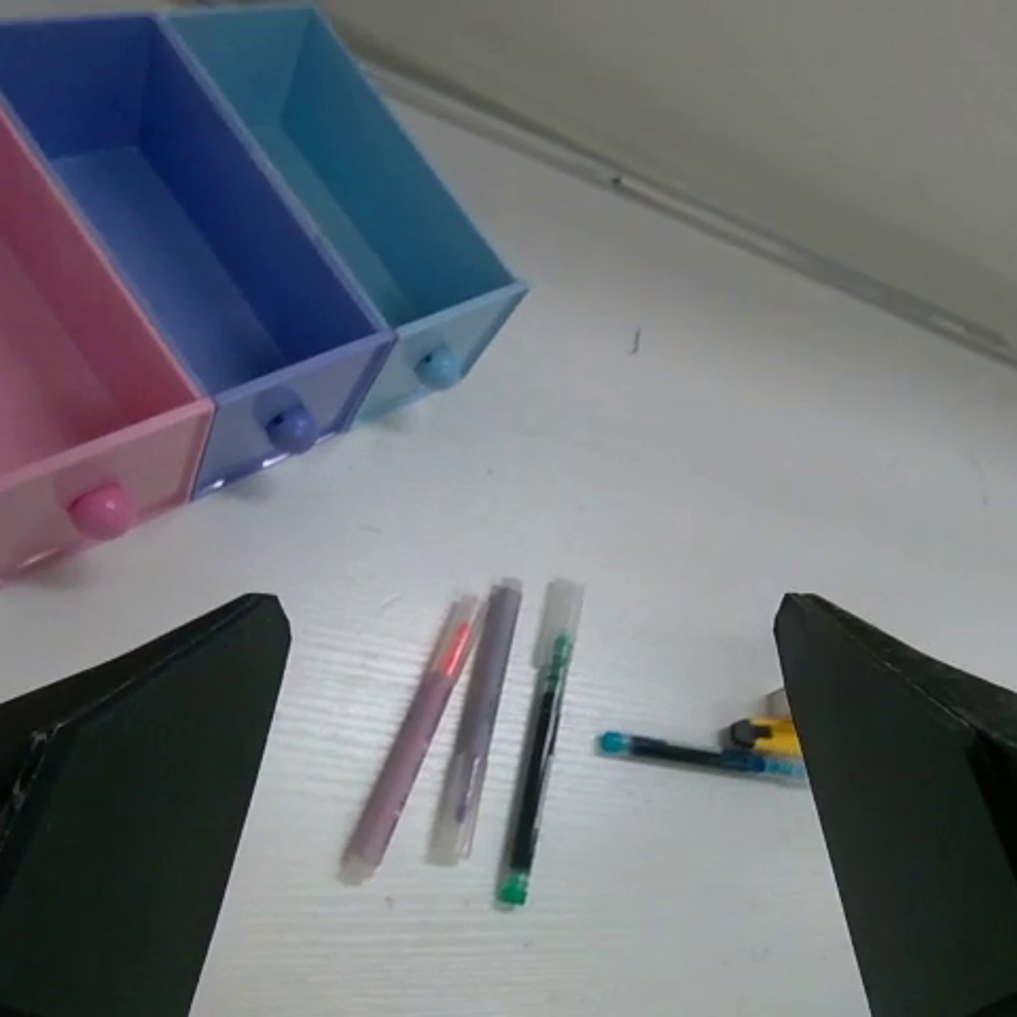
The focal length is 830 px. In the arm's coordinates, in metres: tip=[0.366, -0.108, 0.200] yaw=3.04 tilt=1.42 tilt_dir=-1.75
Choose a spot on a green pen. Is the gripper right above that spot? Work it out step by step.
Green pen: pixel (539, 742)
Going straight down, the gripper lands at: (300, 799)
Error right in the picture ≈ 0.093 m
Error up in the picture ≈ 0.030 m
Picture right, in the arm's axes = (cos(yaw), sin(yaw)) = (cos(3.04), sin(3.04)) = (-0.995, 0.101)
Picture up, in the arm's axes = (-sin(yaw), cos(yaw)) = (-0.101, -0.995)
Move = error right × picture right + error up × picture up = 0.093 × (-0.995, 0.101) + 0.030 × (-0.101, -0.995) = (-0.096, -0.020) m
Target = tip + move = (0.366, -0.108) + (-0.096, -0.020) = (0.270, -0.128) m
Length of the move = √((-0.096)² + (-0.020)²) = 0.098 m
Lined up (within 0.02 m)? 0.098 ≥ 0.02, so no
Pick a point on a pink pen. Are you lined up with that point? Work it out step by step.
Pink pen: pixel (412, 738)
Going straight down, the gripper lands at: (300, 799)
Error right in the picture ≈ 0.039 m
Error up in the picture ≈ 0.025 m
Picture right, in the arm's axes = (cos(yaw), sin(yaw)) = (cos(3.04), sin(3.04)) = (-0.995, 0.101)
Picture up, in the arm's axes = (-sin(yaw), cos(yaw)) = (-0.101, -0.995)
Move = error right × picture right + error up × picture up = 0.039 × (-0.995, 0.101) + 0.025 × (-0.101, -0.995) = (-0.041, -0.021) m
Target = tip + move = (0.366, -0.108) + (-0.041, -0.021) = (0.325, -0.129) m
Length of the move = √((-0.041)² + (-0.021)²) = 0.046 m
Lined up (within 0.02 m)? 0.046 ≥ 0.02, so no
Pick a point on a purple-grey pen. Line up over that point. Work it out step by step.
Purple-grey pen: pixel (475, 721)
Going straight down, the gripper lands at: (300, 799)
Error right in the picture ≈ 0.065 m
Error up in the picture ≈ 0.036 m
Picture right, in the arm's axes = (cos(yaw), sin(yaw)) = (cos(3.04), sin(3.04)) = (-0.995, 0.101)
Picture up, in the arm's axes = (-sin(yaw), cos(yaw)) = (-0.101, -0.995)
Move = error right × picture right + error up × picture up = 0.065 × (-0.995, 0.101) + 0.036 × (-0.101, -0.995) = (-0.068, -0.029) m
Target = tip + move = (0.366, -0.108) + (-0.068, -0.029) = (0.298, -0.137) m
Length of the move = √((-0.068)² + (-0.029)²) = 0.074 m
Lined up before moving (within 0.02 m)? 0.074 ≥ 0.02, so no
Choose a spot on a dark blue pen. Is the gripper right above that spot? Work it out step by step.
Dark blue pen: pixel (693, 753)
Going straight down, the gripper lands at: (300, 799)
Error right in the picture ≈ 0.169 m
Error up in the picture ≈ 0.033 m
Picture right, in the arm's axes = (cos(yaw), sin(yaw)) = (cos(3.04), sin(3.04)) = (-0.995, 0.101)
Picture up, in the arm's axes = (-sin(yaw), cos(yaw)) = (-0.101, -0.995)
Move = error right × picture right + error up × picture up = 0.169 × (-0.995, 0.101) + 0.033 × (-0.101, -0.995) = (-0.171, -0.016) m
Target = tip + move = (0.366, -0.108) + (-0.171, -0.016) = (0.195, -0.124) m
Length of the move = √((-0.171)² + (-0.016)²) = 0.172 m
Lined up (within 0.02 m)? 0.172 ≥ 0.02, so no
